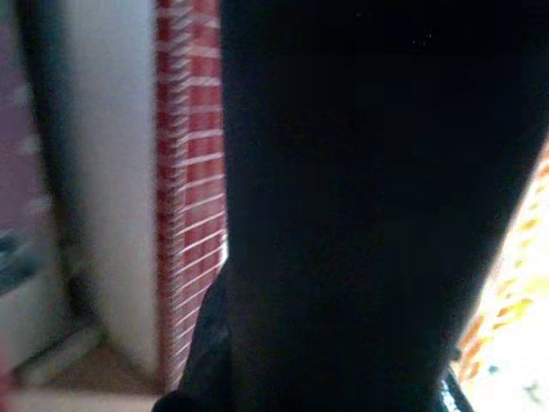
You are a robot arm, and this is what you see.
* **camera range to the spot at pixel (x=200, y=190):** 0.705 m
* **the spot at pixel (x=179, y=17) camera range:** 0.534 m
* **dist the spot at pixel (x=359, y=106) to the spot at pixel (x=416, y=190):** 0.013 m
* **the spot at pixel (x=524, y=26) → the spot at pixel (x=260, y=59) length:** 0.029 m
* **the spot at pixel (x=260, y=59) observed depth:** 0.041 m
